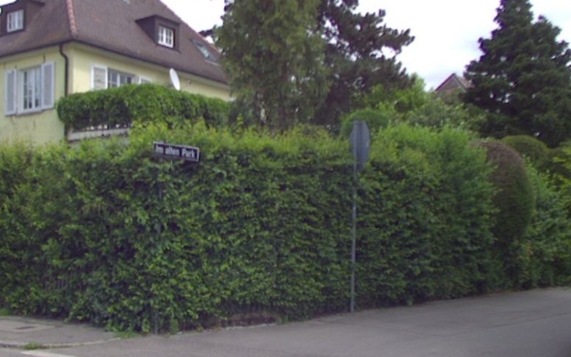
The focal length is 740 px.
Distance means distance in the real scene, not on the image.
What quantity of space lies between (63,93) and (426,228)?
12701mm

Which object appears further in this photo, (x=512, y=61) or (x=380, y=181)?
(x=512, y=61)

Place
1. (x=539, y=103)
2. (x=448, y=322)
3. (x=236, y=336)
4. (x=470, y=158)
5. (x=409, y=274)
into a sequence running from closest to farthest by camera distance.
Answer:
(x=236, y=336) → (x=448, y=322) → (x=409, y=274) → (x=470, y=158) → (x=539, y=103)

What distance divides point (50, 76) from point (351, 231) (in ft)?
43.3

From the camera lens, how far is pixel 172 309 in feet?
35.4

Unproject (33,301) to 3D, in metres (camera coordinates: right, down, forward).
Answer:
(-4.28, 2.05, 12.09)

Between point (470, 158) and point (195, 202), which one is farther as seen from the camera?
point (470, 158)

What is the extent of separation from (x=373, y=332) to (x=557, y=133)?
31255mm

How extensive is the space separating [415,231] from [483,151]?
9.70 ft

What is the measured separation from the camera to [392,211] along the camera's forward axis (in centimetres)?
1510

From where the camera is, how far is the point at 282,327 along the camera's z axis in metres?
12.3

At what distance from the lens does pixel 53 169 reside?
39.6ft

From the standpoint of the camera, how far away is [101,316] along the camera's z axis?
444 inches

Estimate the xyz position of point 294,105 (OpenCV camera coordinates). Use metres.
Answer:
(0.15, -1.58, 16.79)

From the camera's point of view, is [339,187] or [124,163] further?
[339,187]

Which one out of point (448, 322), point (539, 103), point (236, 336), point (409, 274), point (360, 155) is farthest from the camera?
point (539, 103)

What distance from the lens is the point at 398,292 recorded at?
15.0 m

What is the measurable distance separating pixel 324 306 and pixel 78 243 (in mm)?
4522

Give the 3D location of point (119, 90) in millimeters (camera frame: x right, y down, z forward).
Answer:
(-5622, -2930, 24697)

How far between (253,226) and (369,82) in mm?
24335

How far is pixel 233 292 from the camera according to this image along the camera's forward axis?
38.7 ft

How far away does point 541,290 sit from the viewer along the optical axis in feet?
63.9

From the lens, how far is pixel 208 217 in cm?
1151
